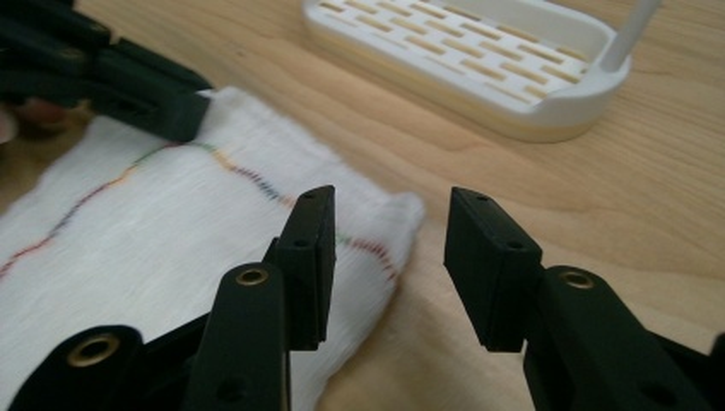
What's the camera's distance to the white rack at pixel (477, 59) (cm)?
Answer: That's 17.5cm.
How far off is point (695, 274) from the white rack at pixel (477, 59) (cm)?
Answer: My estimate is 12.0cm.
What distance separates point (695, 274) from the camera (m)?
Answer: Its depth is about 0.126m.
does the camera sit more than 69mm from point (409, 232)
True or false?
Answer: true
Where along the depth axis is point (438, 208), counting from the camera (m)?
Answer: Looks like 0.145m.
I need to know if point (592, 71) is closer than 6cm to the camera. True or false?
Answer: false
